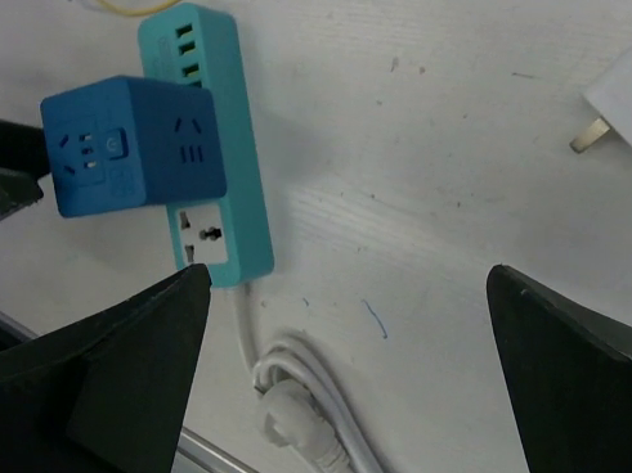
* **end effector approach distance the teal power strip @ (189, 41):** 16.6 cm.
